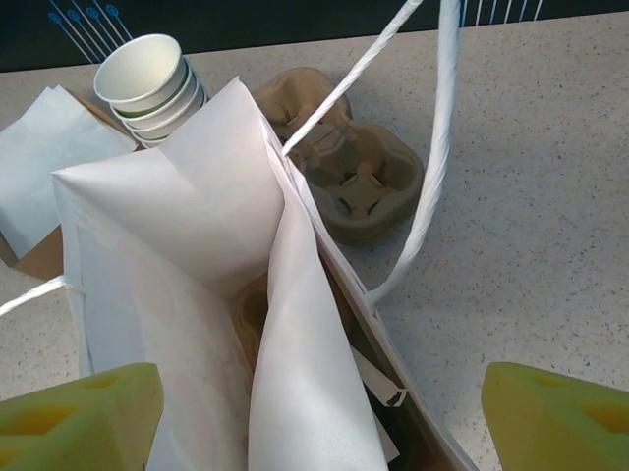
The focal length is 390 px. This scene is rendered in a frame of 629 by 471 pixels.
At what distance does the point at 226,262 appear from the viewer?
0.32m

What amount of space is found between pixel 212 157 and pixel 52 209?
426mm

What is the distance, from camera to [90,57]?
677 millimetres

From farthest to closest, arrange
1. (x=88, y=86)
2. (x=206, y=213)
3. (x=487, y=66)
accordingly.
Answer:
1. (x=88, y=86)
2. (x=487, y=66)
3. (x=206, y=213)

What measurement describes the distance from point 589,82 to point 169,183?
50.2 cm

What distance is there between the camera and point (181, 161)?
0.20m

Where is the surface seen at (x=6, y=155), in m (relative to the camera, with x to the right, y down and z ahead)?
(-0.443, -0.120, 0.545)

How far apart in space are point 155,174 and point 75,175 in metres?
0.04

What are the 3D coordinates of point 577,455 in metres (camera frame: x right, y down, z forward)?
(0.042, 0.035, 0.061)

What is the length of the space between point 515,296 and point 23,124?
68.2cm

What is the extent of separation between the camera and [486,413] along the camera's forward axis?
9.3 centimetres

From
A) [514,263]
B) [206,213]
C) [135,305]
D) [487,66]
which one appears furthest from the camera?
[487,66]

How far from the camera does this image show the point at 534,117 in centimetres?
45.2

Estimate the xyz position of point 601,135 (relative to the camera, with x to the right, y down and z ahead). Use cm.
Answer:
(31.9, -11.6, 42.4)

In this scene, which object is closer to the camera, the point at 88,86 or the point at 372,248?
the point at 372,248

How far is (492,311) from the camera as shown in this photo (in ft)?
1.21

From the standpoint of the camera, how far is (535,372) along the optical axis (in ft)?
0.27

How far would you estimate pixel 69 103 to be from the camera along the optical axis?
56.2 cm

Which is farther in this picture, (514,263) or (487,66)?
(487,66)

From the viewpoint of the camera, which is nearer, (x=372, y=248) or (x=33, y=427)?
(x=33, y=427)

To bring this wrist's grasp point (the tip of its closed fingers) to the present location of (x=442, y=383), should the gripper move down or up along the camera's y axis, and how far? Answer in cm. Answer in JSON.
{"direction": "down", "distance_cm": 9.8}

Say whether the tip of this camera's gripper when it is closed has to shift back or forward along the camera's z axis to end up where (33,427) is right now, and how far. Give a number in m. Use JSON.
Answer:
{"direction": "back", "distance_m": 0.022}

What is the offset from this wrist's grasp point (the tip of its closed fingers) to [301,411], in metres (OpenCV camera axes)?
(-0.007, 0.036, 0.064)

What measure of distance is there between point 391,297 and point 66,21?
26.42 inches

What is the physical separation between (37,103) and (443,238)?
0.60 meters

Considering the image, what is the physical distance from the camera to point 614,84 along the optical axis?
1.471ft

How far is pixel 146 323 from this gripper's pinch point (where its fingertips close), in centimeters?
14.4
